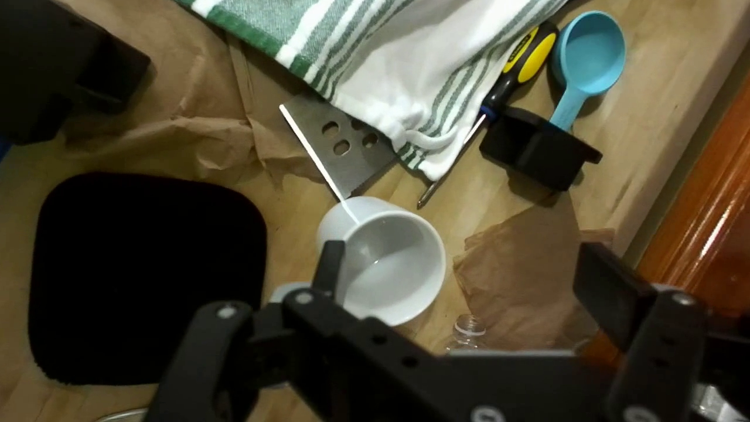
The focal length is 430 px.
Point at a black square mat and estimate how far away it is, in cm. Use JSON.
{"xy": [147, 275], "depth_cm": 32.7}
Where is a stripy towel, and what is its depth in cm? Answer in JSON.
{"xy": [410, 65], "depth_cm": 35.4}
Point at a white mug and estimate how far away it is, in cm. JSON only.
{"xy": [404, 264], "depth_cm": 33.3}
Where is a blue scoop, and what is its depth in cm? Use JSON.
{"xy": [597, 53], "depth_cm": 39.8}
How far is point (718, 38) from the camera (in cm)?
45.9
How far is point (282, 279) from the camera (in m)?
0.369
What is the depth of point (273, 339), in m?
0.111
